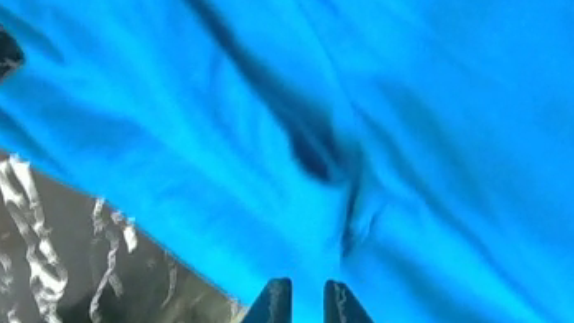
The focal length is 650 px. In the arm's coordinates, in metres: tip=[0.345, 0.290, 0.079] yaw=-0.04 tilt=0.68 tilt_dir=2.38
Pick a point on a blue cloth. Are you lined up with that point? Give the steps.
Blue cloth: pixel (489, 68)
Going straight down, the gripper lands at: (406, 206)
Offset right in the picture ≈ 0.020 m
Offset up in the picture ≈ 0.044 m
Picture right, in the arm's axes = (cos(yaw), sin(yaw)) = (cos(-0.04), sin(-0.04)) = (0.999, -0.040)
Picture up, in the arm's axes = (-sin(yaw), cos(yaw)) = (0.040, 0.999)
Move = offset right × picture right + offset up × picture up = 0.020 × (0.999, -0.040) + 0.044 × (0.040, 0.999) = (0.022, 0.043) m
New position = tip + move = (0.345, 0.290) + (0.022, 0.043) = (0.367, 0.333) m
Length of the move = √(0.022² + 0.043²) = 0.048 m
Lined up (within 0.02 m)? 0.048 ≥ 0.02, so no
